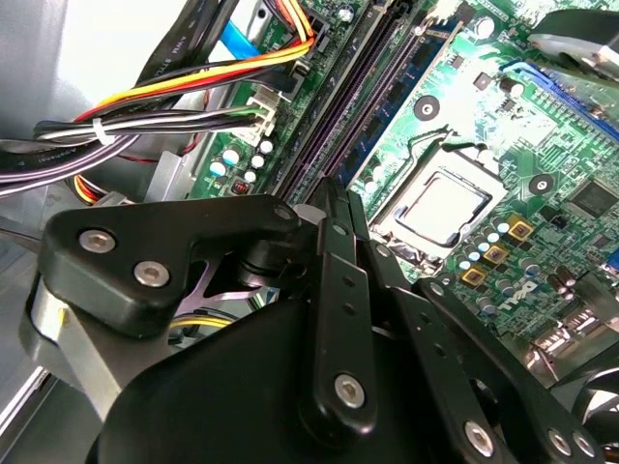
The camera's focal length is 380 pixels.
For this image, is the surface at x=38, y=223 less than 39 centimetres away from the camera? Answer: Yes
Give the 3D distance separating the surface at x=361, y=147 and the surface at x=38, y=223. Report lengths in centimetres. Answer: ~15.2 centimetres
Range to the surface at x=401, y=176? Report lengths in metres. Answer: ~0.194 metres
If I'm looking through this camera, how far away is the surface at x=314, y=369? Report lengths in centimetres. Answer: ~6.4 centimetres
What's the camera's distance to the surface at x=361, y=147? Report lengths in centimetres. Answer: ~18.6 centimetres
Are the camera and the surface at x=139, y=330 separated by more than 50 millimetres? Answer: Yes
